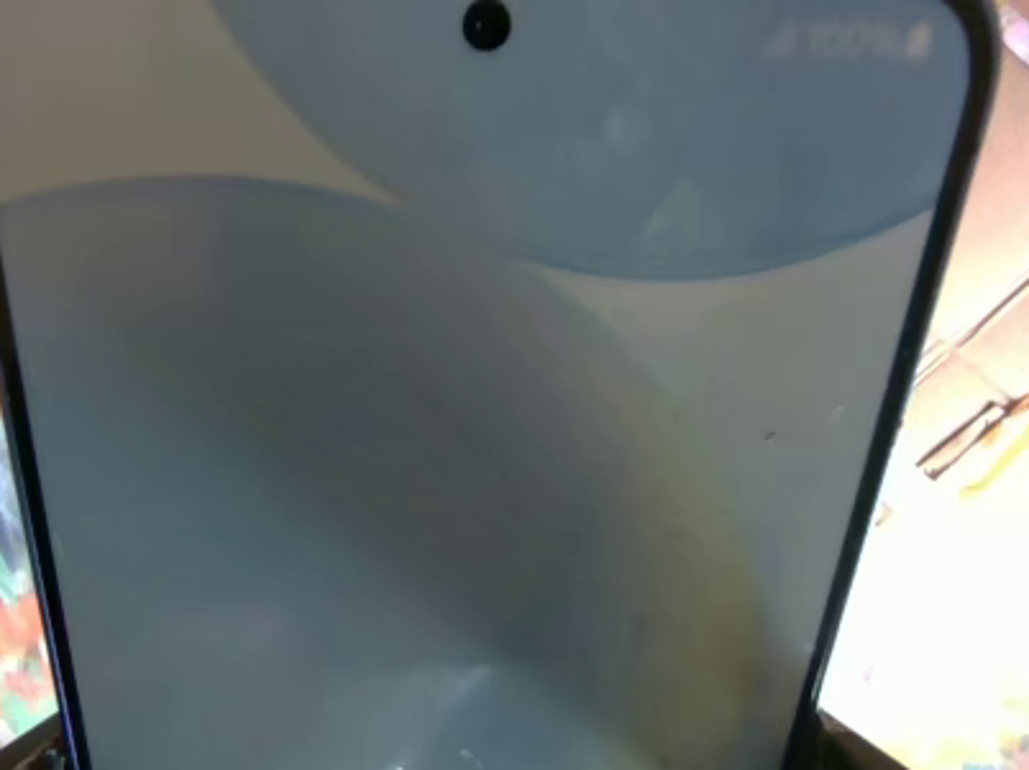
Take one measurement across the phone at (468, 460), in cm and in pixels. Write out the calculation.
True size: about 7.3 cm
Edge pixels: (21, 460), (884, 460)
Apparent size = 884 - 21 = 863 px
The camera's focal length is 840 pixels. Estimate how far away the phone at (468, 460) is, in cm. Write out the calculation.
Distance = focal length * true size / apparent size = 840 * 7.3 / 863 = 7.1 cm
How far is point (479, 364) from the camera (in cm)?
6.8
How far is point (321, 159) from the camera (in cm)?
6.2
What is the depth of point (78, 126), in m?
0.061
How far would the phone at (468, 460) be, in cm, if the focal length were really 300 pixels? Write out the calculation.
Distance = focal length * true size / apparent size = 300 * 7.3 / 863 = 2.5 cm
